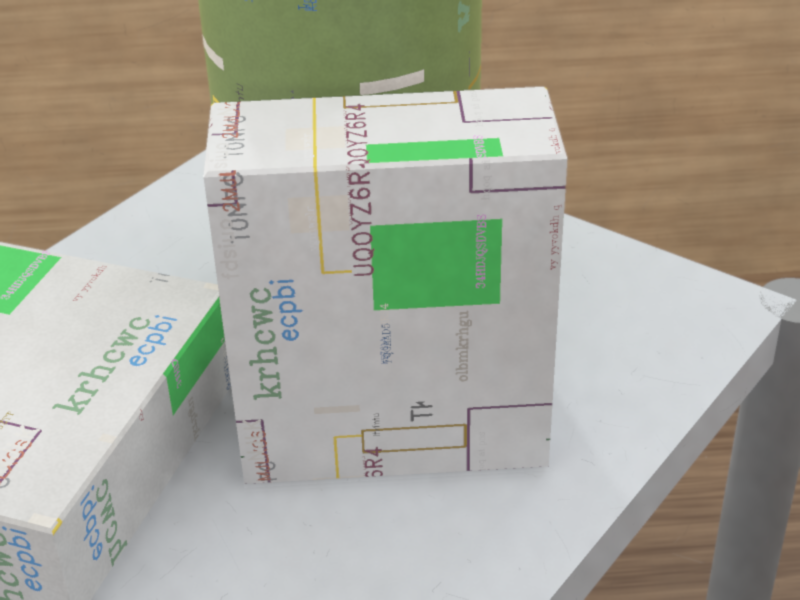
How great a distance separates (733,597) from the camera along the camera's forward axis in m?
0.420

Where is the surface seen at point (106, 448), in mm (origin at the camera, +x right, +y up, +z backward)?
(-61, -31, -281)

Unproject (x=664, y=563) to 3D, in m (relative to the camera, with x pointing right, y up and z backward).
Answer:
(0.122, -0.122, -0.626)

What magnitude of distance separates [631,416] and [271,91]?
11.5cm

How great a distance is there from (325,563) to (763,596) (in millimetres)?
186

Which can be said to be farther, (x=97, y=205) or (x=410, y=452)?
(x=97, y=205)

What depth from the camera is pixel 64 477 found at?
274mm

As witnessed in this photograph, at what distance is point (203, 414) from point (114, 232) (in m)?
0.091

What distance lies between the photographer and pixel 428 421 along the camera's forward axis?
0.987 ft

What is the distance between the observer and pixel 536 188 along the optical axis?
26.5cm

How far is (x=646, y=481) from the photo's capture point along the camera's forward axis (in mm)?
308

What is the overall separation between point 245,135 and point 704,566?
0.424 m

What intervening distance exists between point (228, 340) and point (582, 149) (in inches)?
24.98

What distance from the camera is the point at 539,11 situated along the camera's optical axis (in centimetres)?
82.7

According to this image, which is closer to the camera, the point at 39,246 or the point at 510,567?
the point at 510,567

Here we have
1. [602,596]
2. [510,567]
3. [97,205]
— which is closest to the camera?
[510,567]

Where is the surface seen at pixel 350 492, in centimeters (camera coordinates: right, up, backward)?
(-1.1, -4.4, -30.8)

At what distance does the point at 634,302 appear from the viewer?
361mm

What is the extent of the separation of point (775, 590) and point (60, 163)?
51.3 centimetres

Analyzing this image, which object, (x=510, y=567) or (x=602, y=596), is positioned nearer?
(x=510, y=567)

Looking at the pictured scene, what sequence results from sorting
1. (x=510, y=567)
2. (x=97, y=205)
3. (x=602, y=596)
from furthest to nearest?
(x=97, y=205)
(x=602, y=596)
(x=510, y=567)

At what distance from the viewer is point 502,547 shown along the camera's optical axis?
29.4cm

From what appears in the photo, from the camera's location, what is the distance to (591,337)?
1.147 feet
